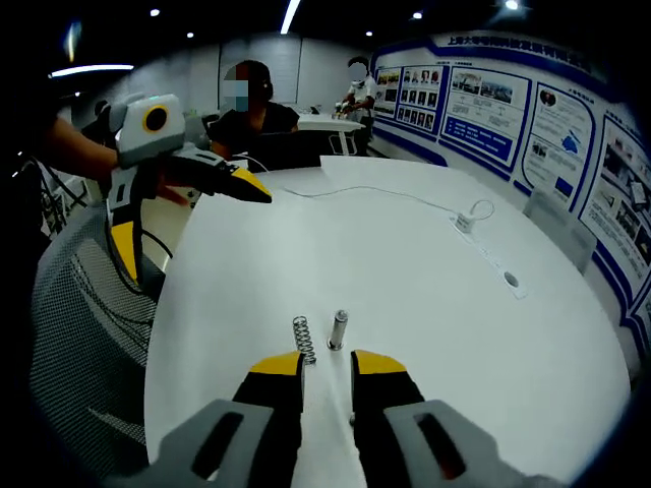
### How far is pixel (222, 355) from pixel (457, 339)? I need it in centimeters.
The straight-line distance between pixel (222, 355) and pixel (457, 339) is 27.5 centimeters.

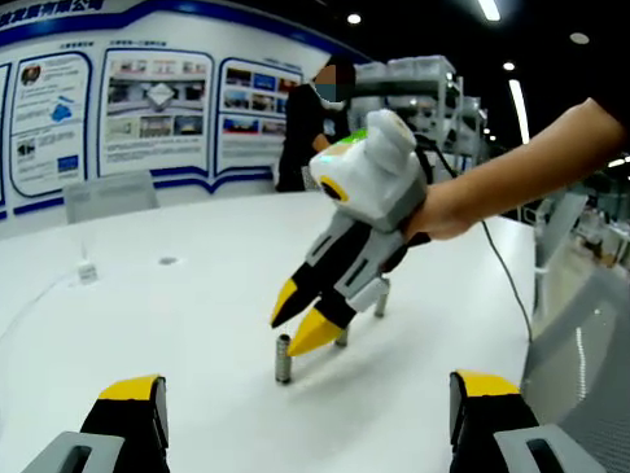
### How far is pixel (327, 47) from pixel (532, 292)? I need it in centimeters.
The straight-line distance between pixel (327, 47) and pixel (532, 292) is 324.4 centimeters.

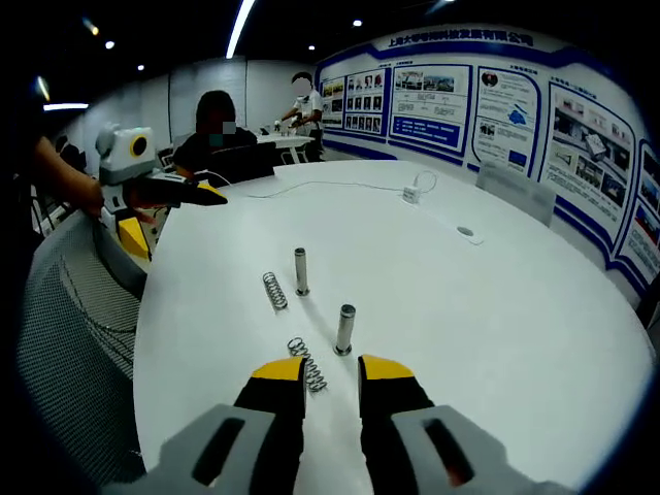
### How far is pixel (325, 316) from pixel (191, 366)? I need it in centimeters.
The straight-line distance between pixel (325, 316) and pixel (191, 366) is 15.0 centimeters.

